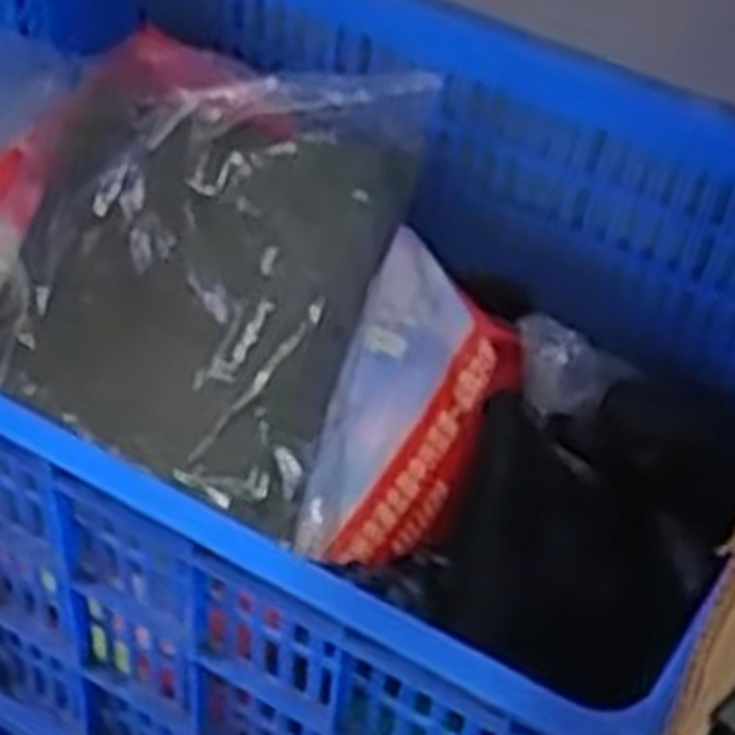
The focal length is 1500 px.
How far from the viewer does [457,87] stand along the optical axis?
0.915 m

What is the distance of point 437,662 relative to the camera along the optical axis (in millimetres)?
621

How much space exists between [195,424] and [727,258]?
34.0 cm

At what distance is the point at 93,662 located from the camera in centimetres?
82.4

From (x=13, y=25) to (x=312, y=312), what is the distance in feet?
1.060

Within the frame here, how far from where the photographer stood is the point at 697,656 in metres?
0.365

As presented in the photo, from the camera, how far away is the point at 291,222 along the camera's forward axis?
2.939ft

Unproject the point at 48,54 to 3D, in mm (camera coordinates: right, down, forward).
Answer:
(-217, -213, 1018)

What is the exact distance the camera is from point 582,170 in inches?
36.33

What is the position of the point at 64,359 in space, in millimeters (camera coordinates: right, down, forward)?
(-170, -5, 833)

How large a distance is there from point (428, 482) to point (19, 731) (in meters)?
0.300

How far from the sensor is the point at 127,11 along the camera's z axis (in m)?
1.010

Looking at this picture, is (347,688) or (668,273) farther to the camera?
(668,273)

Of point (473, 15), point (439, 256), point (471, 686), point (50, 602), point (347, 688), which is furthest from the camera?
point (439, 256)

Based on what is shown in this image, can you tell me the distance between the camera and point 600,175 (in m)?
0.916

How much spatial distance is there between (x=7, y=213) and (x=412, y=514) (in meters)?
0.323

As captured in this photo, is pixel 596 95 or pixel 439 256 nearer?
pixel 596 95

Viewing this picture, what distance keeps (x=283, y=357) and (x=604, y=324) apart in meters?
0.258

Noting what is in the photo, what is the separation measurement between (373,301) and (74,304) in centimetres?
18.5

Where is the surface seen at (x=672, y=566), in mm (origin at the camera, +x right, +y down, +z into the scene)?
(182, 120, 923)

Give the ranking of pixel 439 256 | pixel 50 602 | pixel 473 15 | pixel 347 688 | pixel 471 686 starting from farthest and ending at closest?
pixel 439 256
pixel 473 15
pixel 50 602
pixel 347 688
pixel 471 686

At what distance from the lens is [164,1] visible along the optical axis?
1.006 meters

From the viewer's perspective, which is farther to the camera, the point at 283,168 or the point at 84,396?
the point at 283,168
